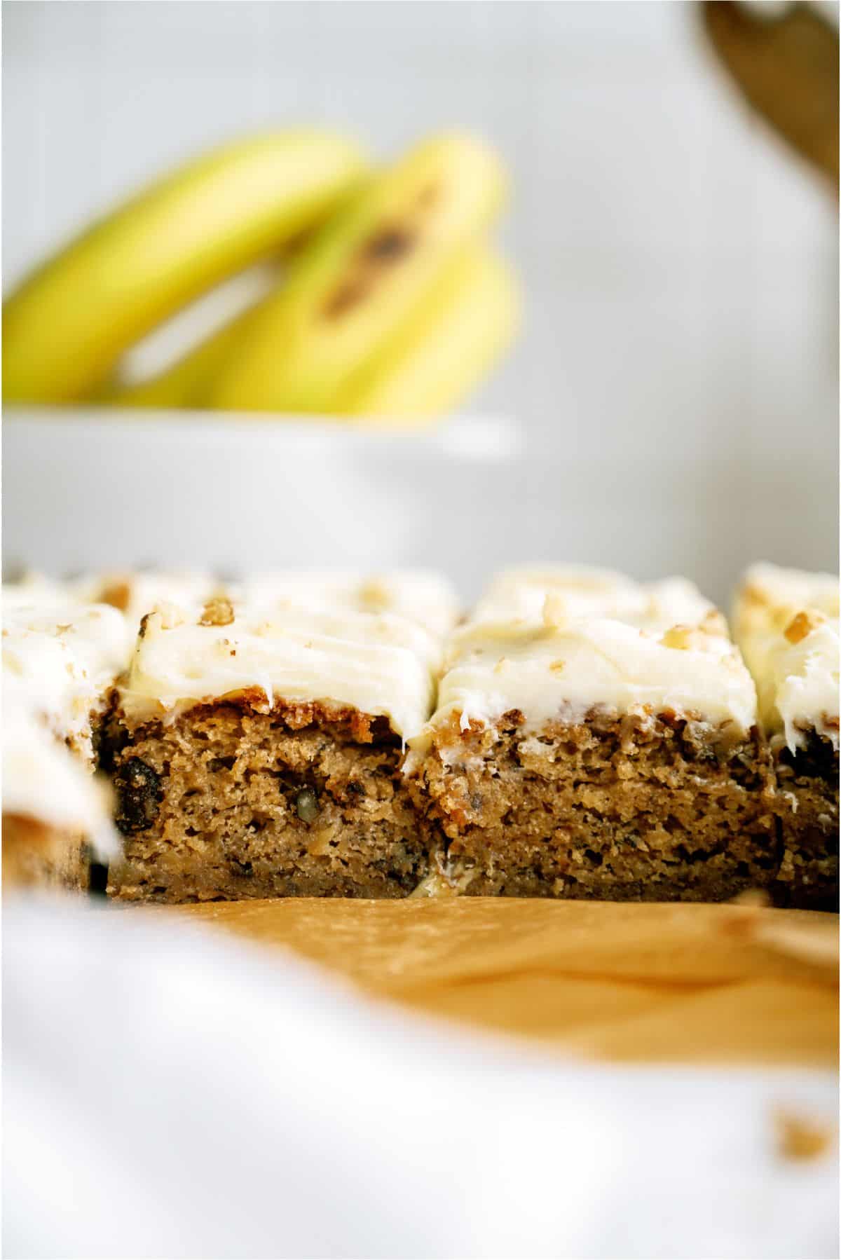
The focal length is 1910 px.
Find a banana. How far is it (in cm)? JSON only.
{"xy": [362, 277], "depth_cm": 53.7}
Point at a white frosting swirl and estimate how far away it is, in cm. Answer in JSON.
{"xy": [594, 672], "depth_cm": 29.2}
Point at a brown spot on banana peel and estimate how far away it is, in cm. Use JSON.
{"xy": [368, 268], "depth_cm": 53.9}
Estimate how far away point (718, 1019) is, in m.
0.243
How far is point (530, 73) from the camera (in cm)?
68.3
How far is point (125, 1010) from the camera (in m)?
0.242
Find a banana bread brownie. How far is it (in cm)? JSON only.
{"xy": [598, 750], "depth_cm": 29.5}
